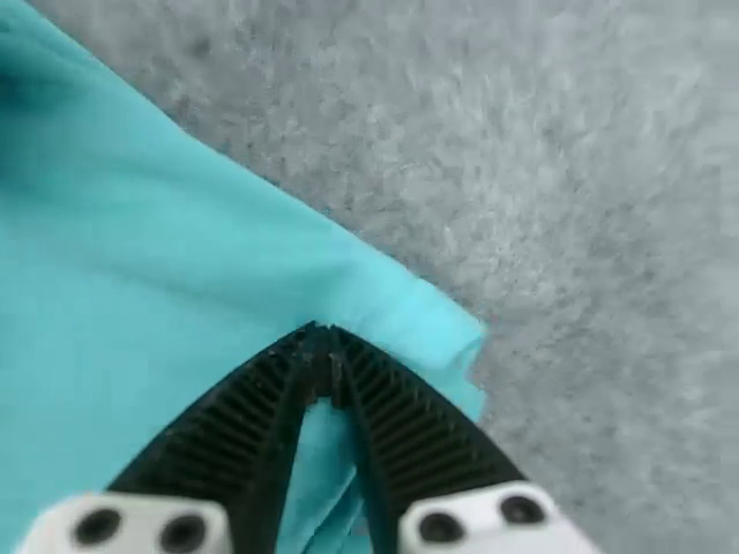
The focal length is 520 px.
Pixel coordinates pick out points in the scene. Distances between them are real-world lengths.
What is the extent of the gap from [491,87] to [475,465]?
0.324ft

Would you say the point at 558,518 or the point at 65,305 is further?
the point at 65,305

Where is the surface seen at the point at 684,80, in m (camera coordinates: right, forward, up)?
(0.091, 0.149, 0.054)

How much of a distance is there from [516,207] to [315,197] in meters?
0.06

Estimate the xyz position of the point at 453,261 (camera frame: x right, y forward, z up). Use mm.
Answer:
(26, 148, 3)

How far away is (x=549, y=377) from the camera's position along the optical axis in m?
0.16

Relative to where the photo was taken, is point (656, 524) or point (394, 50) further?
point (656, 524)

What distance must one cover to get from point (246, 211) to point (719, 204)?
0.14 m

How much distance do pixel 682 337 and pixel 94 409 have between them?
0.561 feet

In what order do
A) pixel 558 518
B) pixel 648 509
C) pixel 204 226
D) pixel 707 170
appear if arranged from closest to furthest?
1. pixel 558 518
2. pixel 204 226
3. pixel 707 170
4. pixel 648 509

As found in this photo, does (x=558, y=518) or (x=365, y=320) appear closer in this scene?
(x=558, y=518)

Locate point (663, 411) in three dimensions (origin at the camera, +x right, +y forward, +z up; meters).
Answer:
(0.097, 0.169, -0.045)

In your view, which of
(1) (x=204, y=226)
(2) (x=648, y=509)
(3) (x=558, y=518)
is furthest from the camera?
(2) (x=648, y=509)

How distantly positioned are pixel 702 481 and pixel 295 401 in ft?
0.50

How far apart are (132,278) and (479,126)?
0.322ft

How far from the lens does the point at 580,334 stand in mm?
159

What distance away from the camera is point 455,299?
5.93 inches

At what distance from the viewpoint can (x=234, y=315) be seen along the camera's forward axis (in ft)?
0.43

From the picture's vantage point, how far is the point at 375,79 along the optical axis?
0.14m

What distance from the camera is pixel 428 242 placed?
14.7 centimetres

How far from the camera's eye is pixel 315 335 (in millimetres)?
128

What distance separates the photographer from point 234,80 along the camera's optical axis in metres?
0.13

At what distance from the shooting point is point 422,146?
0.14 meters
